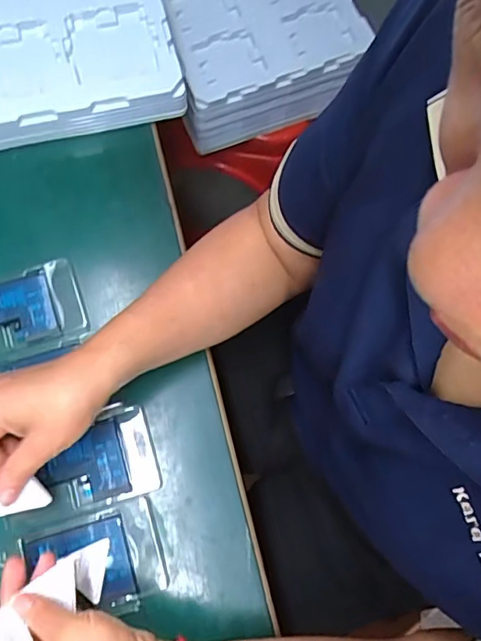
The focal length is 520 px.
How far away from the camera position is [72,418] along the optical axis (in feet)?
1.175

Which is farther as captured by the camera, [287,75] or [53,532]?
[287,75]

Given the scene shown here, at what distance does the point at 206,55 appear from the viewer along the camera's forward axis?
2.460ft

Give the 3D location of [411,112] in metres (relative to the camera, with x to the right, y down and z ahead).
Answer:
(0.085, -0.104, 0.266)

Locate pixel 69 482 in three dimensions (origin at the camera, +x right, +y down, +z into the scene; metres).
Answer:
(-0.142, 0.134, 0.423)

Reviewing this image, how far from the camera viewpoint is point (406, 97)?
26.7 centimetres

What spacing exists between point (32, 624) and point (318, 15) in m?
0.823

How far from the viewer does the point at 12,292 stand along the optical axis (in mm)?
468

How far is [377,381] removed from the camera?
1.033 feet

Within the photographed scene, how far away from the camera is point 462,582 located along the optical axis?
282 millimetres

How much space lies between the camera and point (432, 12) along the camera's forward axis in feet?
0.829

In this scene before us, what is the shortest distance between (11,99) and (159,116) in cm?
14.4

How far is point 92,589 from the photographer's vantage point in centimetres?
40.0

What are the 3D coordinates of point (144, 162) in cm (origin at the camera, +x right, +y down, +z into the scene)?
(-10.4, -17.1, 56.5)

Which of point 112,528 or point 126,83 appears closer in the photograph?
point 112,528

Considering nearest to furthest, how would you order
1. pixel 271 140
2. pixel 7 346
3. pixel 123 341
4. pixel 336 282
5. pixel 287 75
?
pixel 336 282 < pixel 123 341 < pixel 7 346 < pixel 287 75 < pixel 271 140

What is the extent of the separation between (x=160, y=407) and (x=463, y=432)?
0.271 metres

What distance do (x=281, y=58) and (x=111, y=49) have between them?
304 millimetres

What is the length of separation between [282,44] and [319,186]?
50.4cm

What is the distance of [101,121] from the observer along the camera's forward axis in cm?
52.0

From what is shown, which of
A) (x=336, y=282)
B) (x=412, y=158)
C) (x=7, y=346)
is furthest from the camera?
(x=7, y=346)

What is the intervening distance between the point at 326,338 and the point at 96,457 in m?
0.222

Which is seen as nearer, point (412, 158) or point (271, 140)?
point (412, 158)
